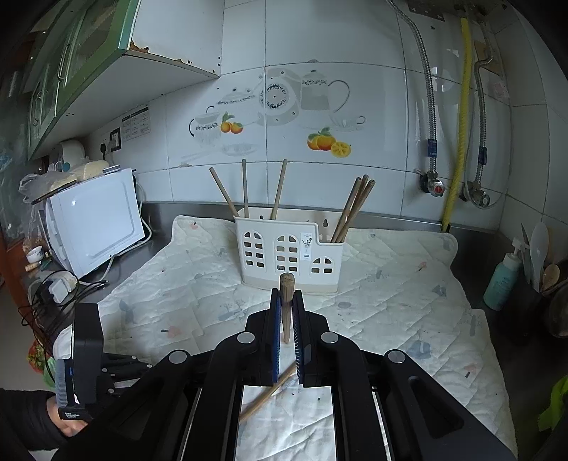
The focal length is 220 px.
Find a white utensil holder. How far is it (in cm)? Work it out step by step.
Position in the image: (273, 248)
Opposite edges: (238, 247), (341, 253)
Size in pixels = sqrt((341 - 238)^2 + (253 - 247)^2) = 103 px
True size ≈ 18.4 cm
Depth = focal length * true size / size in pixels = 220 * 18.4 / 103 = 39.3 cm
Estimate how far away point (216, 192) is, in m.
0.58
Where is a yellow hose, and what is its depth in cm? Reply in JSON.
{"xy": [460, 164], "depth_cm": 34.3}
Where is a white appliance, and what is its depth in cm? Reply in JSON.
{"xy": [111, 223], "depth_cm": 49.3}
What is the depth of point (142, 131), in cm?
55.4
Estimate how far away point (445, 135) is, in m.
0.35
